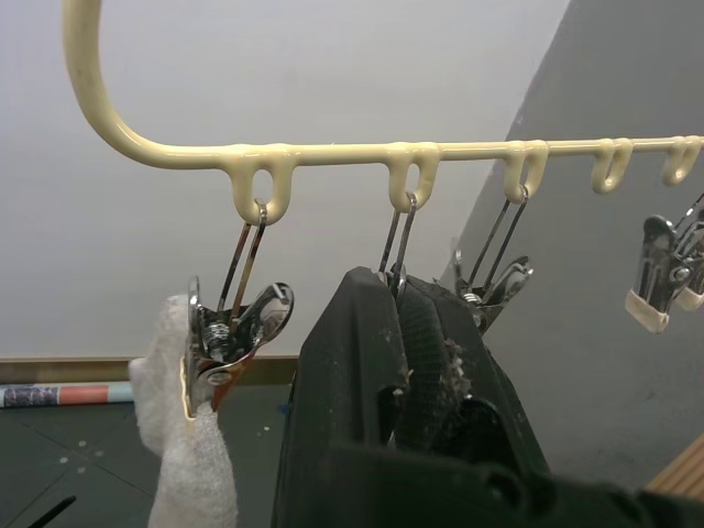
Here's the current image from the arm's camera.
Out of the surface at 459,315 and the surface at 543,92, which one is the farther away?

the surface at 543,92

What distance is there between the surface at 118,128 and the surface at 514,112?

36.5 inches

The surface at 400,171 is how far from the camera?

4.8 inches

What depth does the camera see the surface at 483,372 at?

2.7 inches

